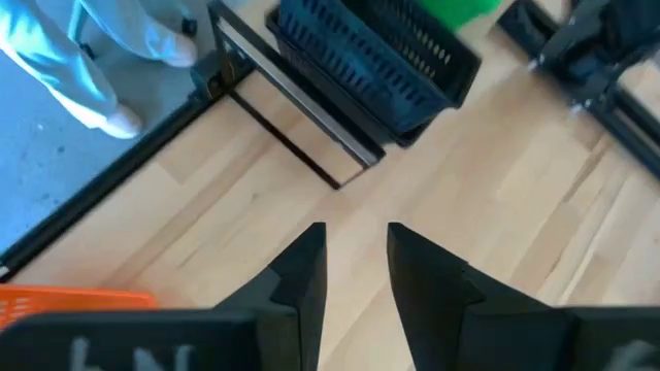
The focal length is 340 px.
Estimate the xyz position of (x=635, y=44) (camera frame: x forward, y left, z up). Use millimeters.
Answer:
(465, -434, 196)

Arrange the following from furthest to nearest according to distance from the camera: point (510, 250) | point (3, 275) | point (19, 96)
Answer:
point (19, 96)
point (510, 250)
point (3, 275)

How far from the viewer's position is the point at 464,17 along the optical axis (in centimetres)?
31.8

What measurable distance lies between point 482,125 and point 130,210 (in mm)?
517

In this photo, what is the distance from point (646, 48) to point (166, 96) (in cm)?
119.5

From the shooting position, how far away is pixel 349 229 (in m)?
0.451

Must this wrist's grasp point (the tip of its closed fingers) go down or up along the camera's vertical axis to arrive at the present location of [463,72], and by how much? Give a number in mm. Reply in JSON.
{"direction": "up", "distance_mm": 116}

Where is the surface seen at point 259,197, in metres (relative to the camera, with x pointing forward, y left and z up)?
(0.434, 0.091, -0.018)

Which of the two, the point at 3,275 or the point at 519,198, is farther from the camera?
the point at 519,198

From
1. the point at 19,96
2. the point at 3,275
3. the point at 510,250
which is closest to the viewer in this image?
the point at 3,275

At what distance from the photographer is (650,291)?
530 mm

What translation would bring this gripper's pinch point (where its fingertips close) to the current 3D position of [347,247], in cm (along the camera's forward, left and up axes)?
(33.7, -1.4, -6.8)

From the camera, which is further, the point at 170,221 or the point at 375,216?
the point at 375,216

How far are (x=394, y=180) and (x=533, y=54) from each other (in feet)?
1.141

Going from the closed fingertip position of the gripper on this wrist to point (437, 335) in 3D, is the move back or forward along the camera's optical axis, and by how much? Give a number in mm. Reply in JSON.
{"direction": "back", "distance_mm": 36}

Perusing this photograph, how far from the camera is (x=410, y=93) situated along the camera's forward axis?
9.56 inches

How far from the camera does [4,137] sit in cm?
105.7

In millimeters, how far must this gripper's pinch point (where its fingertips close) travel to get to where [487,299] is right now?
53

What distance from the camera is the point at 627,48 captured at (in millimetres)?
473

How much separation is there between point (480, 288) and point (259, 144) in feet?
1.343

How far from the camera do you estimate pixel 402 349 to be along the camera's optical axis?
437mm

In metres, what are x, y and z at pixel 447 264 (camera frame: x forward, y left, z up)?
(0.075, -0.027, -0.018)

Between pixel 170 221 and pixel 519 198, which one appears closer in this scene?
pixel 170 221

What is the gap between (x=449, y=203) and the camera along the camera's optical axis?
0.489 metres

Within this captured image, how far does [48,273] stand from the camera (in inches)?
14.68

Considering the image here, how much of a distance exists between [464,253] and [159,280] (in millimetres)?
409

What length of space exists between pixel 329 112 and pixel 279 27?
0.081 metres
